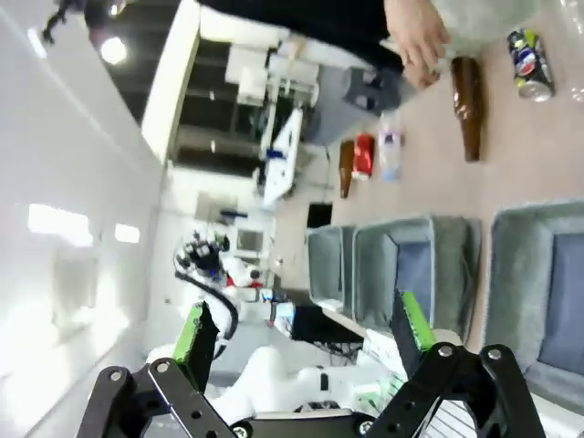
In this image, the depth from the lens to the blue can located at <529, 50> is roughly 0.9 feet.
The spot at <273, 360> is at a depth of 3.0 feet.
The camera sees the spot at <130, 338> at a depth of 13.1 feet.
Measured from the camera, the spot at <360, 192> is 3.1 feet away.
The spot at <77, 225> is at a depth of 8.5 feet.
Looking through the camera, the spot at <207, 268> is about 3.0 feet away.
